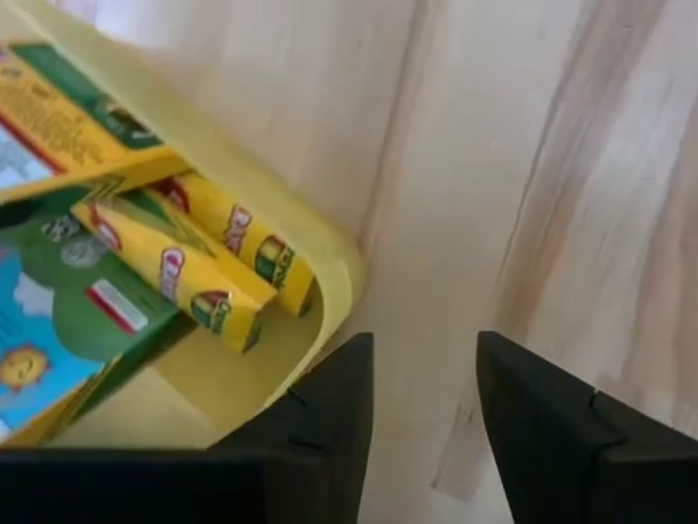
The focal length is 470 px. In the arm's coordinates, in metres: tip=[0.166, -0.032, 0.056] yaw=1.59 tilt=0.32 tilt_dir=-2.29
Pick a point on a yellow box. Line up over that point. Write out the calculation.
Yellow box: pixel (16, 124)
Spot straight below the gripper: (457, 292)
Gap right in the image ≈ -0.121 m
Gap up in the image ≈ 0.056 m
Image right, in the arm's axes = (cos(yaw), sin(yaw)) = (cos(1.59), sin(1.59)) = (-0.019, 1.000)
Image up, in the arm's axes = (-sin(yaw), cos(yaw)) = (-1.000, -0.019)
Move = gap right × image right + gap up × image up = -0.121 × (-0.019, 1.000) + 0.056 × (-1.000, -0.019) = (-0.054, -0.122) m
New position = tip + move = (0.166, -0.032) + (-0.054, -0.122) = (0.112, -0.154) m
Distance to move = √((-0.054)² + (-0.122)²) = 0.133 m
Lined up before moving (within 0.02 m)? 0.133 ≥ 0.02, so no
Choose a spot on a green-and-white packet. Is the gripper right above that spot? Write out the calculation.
Green-and-white packet: pixel (3, 342)
Spot straight below the gripper: (457, 292)
Gap right in the image ≈ -0.136 m
Gap up in the image ≈ -0.009 m
Image right, in the arm's axes = (cos(yaw), sin(yaw)) = (cos(1.59), sin(1.59)) = (-0.019, 1.000)
Image up, in the arm's axes = (-sin(yaw), cos(yaw)) = (-1.000, -0.019)
Move = gap right × image right + gap up × image up = -0.136 × (-0.019, 1.000) + (-0.009) × (-1.000, -0.019) = (0.012, -0.136) m
New position = tip + move = (0.166, -0.032) + (0.012, -0.136) = (0.178, -0.168) m
Distance to move = √(0.012² + (-0.136)²) = 0.137 m
Lined up (within 0.02 m)? 0.137 ≥ 0.02, so no
